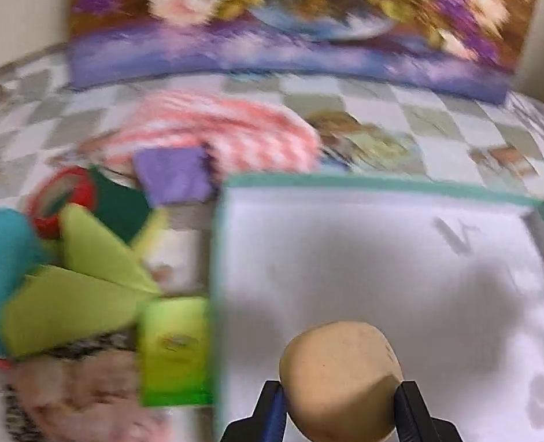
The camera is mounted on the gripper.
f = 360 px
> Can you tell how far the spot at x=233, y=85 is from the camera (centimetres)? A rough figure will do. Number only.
39
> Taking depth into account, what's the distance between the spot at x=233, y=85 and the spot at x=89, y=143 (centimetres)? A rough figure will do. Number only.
17
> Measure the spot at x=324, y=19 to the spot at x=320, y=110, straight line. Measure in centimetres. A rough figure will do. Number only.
12
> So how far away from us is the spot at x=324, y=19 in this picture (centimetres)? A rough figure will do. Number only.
37
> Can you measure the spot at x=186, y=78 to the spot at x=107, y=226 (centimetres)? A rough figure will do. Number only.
24
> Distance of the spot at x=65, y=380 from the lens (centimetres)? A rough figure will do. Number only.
15
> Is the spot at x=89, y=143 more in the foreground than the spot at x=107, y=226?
no
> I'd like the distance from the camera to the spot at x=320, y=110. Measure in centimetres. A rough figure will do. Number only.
36
